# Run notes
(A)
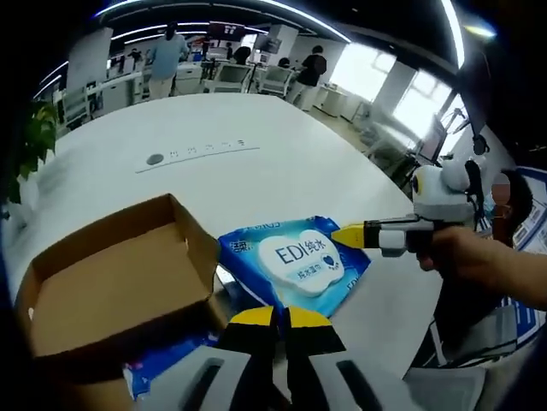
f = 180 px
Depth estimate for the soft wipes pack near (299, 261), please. approximately 162 millimetres
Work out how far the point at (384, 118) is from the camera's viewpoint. approximately 3148 millimetres
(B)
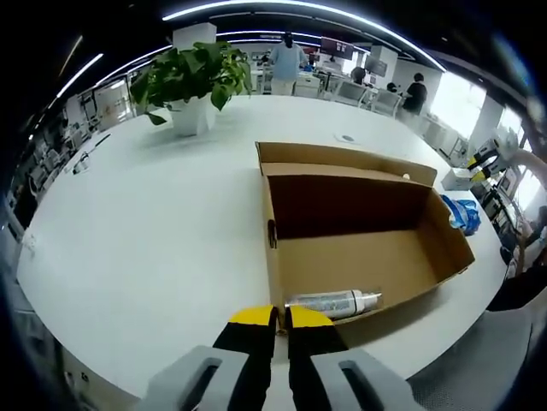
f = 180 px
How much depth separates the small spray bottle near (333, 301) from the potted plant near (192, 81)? approximately 123 millimetres
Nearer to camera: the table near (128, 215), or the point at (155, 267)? the point at (155, 267)
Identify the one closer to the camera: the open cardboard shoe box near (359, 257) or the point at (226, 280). the point at (226, 280)
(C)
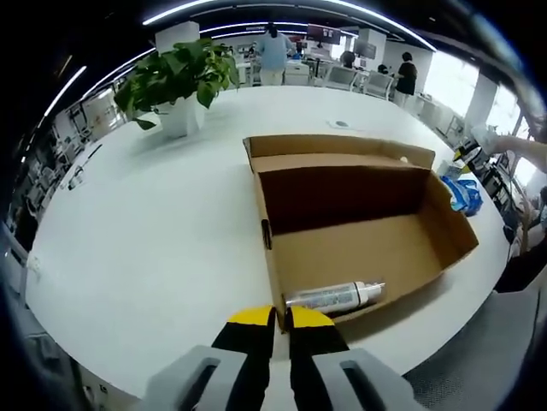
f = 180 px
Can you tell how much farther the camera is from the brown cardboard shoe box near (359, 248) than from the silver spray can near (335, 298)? approximately 67 millimetres
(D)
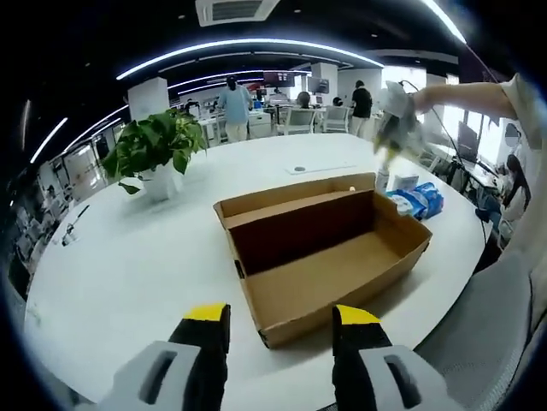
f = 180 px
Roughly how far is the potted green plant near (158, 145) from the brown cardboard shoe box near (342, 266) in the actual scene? approximately 537 millimetres
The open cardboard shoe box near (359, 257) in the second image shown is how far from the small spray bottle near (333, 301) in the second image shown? approximately 97 millimetres
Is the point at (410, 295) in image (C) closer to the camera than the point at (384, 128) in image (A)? yep
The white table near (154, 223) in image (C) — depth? approximately 254 millimetres
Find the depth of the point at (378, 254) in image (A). approximately 313 millimetres
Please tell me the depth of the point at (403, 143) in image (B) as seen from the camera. approximately 604 millimetres
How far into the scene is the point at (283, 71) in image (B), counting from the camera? approximately 1883 millimetres
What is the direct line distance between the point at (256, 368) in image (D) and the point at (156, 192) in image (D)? approximately 568 millimetres
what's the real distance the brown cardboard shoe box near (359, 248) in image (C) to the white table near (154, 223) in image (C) approximately 330 millimetres
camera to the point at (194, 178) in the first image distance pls approximately 296 millimetres
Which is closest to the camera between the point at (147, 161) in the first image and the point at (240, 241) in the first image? the point at (240, 241) in the first image
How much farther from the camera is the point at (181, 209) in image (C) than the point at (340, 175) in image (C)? approximately 64 millimetres
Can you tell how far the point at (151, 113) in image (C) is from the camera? approximately 621 millimetres
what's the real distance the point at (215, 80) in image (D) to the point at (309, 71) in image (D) approximately 3251 millimetres
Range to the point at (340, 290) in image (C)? approximately 172 millimetres
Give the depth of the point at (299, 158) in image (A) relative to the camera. approximately 441 millimetres
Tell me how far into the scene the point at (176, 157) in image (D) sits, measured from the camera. approximately 404 millimetres
